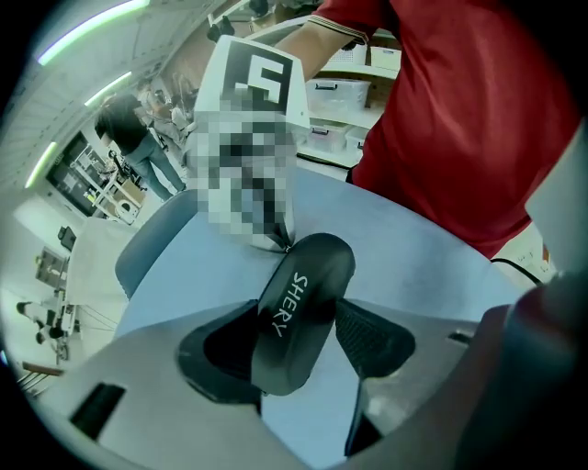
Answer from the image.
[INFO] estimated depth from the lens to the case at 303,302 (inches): 4.0
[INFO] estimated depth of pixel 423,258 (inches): 6.4
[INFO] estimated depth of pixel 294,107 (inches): 3.6
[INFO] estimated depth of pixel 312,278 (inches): 4.3
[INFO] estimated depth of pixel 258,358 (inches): 3.6
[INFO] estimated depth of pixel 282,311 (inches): 3.9
